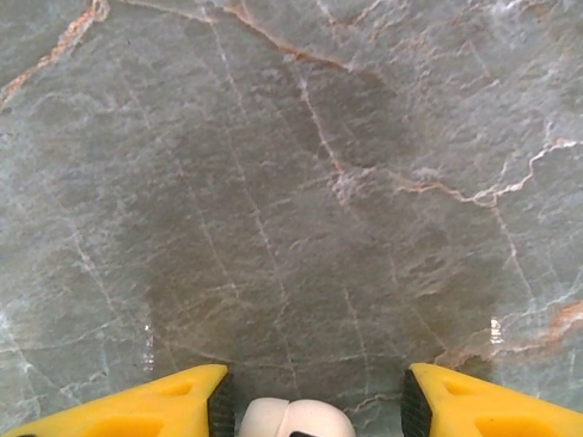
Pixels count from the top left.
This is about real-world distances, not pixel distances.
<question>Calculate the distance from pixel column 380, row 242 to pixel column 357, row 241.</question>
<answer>4mm</answer>
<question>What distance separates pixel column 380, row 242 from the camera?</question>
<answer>86mm</answer>
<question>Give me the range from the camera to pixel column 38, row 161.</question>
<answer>87mm</answer>
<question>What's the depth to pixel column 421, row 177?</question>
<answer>82mm</answer>
